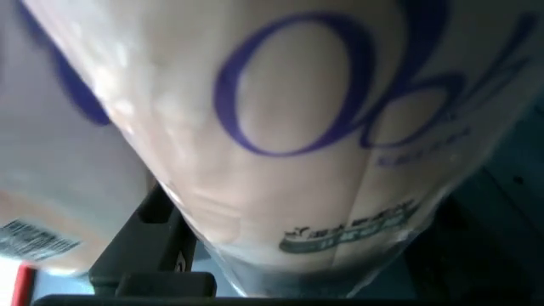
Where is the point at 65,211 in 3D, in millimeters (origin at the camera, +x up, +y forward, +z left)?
(-24, 112, 83)

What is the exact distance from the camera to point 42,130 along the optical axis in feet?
0.31

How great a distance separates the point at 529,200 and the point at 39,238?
0.24 meters

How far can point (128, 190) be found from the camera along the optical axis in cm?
13.7

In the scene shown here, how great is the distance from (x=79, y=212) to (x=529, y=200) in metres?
0.23

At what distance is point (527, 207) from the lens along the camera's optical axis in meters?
0.15

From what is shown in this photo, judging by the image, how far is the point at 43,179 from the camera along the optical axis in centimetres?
10.0

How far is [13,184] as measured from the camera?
9.2 centimetres

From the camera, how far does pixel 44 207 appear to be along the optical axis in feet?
0.34

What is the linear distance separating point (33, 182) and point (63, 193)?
0.041ft

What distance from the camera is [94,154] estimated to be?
0.383 feet

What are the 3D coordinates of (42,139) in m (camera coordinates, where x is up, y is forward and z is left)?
(0.005, 0.096, 0.079)

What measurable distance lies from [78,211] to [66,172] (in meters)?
0.02

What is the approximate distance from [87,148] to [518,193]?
0.22 metres

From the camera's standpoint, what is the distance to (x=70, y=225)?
0.12 metres

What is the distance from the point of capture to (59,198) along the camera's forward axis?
10.8 cm

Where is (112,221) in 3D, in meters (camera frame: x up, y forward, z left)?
(-0.033, 0.134, 0.076)

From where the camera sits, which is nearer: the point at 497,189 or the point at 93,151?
the point at 93,151

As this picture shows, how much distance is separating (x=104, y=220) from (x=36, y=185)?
38mm
